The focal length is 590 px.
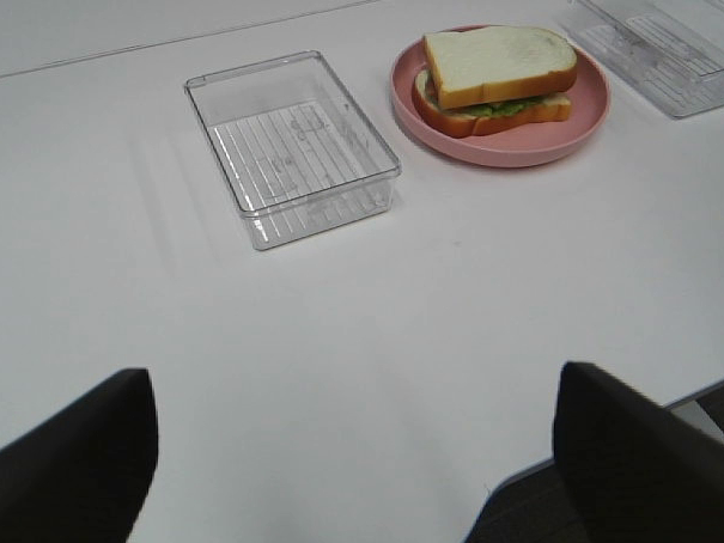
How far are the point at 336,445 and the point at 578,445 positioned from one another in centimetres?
27.5

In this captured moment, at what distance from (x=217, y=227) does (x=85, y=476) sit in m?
0.41

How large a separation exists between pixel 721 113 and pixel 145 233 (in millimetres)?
559

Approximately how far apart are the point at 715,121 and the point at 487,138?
0.23 m

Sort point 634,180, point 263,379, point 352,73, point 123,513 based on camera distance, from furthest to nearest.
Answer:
point 352,73 > point 634,180 > point 263,379 > point 123,513

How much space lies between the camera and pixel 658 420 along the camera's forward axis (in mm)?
94

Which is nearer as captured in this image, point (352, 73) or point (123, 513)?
point (123, 513)

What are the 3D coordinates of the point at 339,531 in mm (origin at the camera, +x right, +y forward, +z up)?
(-13, 339, -146)

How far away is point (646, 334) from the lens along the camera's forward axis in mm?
426

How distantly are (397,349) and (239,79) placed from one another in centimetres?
30.6

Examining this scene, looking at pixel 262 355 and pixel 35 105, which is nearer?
pixel 262 355

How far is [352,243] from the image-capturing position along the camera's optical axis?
477 mm

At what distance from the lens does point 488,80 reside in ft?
1.73

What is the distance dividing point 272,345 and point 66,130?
0.32 metres

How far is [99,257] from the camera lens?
0.46m

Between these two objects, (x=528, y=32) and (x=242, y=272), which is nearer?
(x=242, y=272)

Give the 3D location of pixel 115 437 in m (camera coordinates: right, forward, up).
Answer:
(-0.042, 0.101, -0.028)

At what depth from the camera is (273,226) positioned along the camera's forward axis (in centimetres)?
45.5

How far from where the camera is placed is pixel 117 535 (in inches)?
4.09

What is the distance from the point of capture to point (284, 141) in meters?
0.56

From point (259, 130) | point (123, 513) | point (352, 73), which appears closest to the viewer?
point (123, 513)

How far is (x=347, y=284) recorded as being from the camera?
17.72 inches

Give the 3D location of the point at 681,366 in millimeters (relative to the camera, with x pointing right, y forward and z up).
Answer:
(216, 409, -64)
